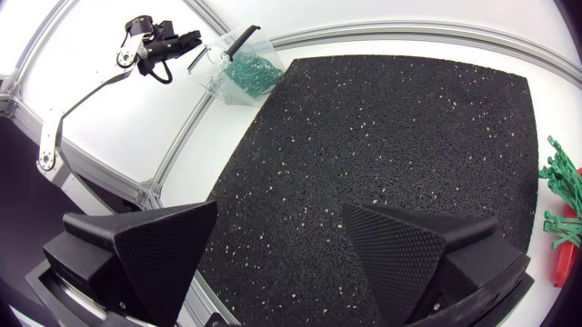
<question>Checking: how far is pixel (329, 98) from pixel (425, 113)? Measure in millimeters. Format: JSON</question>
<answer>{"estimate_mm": 192}</answer>
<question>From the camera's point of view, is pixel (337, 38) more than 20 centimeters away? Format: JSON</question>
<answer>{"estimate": true}</answer>
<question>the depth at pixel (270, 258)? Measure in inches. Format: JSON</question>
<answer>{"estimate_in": 11.9}</answer>
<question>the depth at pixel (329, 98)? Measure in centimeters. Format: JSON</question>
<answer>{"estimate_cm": 39.8}</answer>
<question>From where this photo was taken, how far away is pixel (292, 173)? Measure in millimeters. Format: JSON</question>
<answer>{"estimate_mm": 361}</answer>
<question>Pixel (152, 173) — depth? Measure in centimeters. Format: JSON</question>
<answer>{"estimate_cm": 69.4}</answer>
